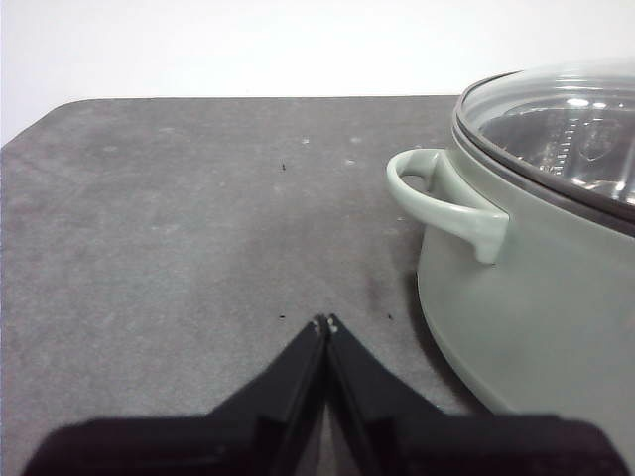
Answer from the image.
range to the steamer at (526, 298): 18.5 cm
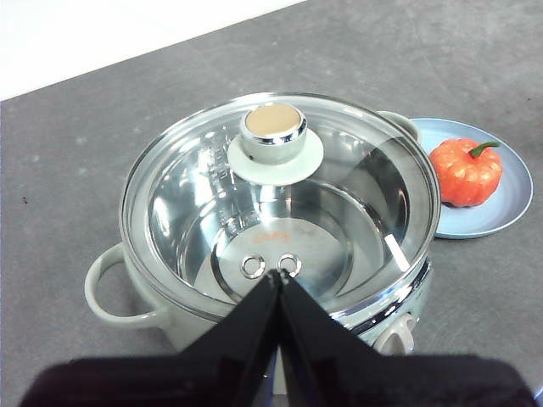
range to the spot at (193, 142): 35.7 cm
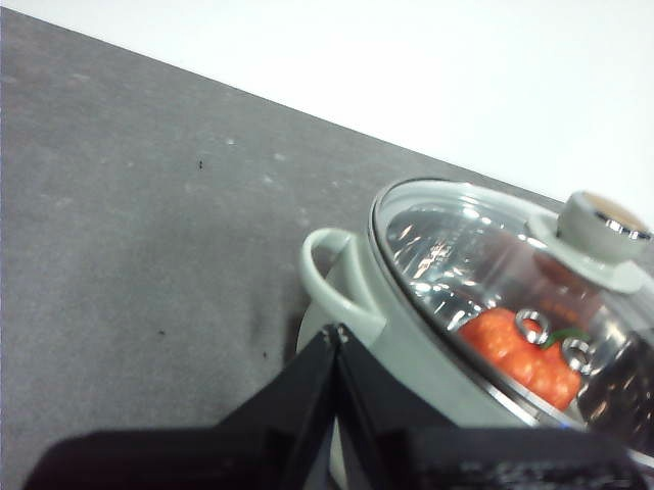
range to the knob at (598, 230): 24.7 cm
